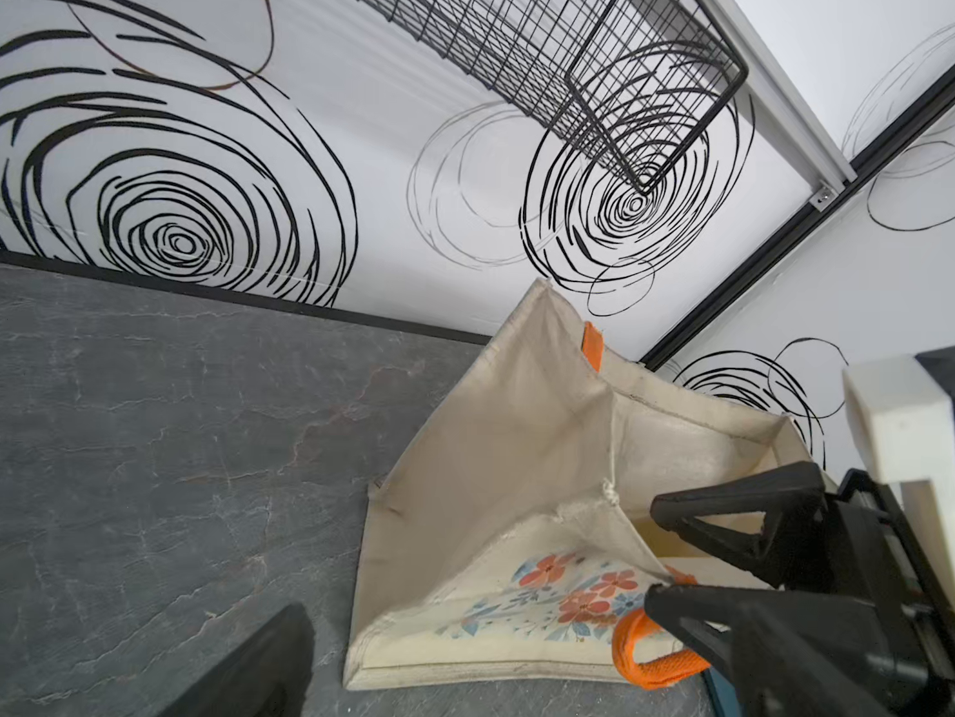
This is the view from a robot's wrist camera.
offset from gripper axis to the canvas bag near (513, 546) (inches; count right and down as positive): [-0.2, 3.4]
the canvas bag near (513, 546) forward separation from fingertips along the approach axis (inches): 3.8
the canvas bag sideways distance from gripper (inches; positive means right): -0.2
